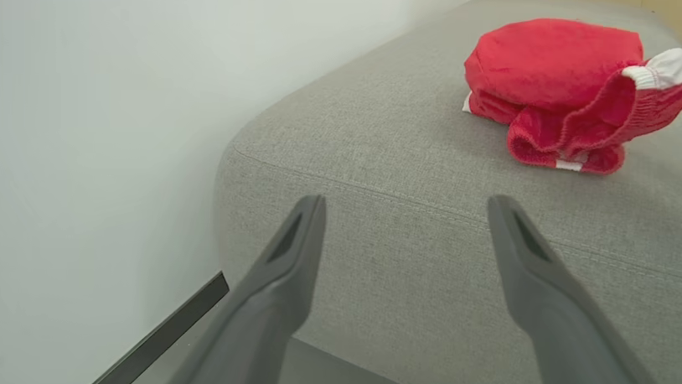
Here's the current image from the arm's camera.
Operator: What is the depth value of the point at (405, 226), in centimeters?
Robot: 33.6 centimeters.
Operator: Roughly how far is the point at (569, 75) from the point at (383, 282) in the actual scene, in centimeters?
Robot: 22.4 centimeters.
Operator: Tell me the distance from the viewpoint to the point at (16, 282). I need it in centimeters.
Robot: 44.3 centimeters.
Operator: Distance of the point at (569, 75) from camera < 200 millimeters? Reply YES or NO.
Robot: NO.
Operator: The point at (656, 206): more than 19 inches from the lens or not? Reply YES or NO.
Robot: NO.
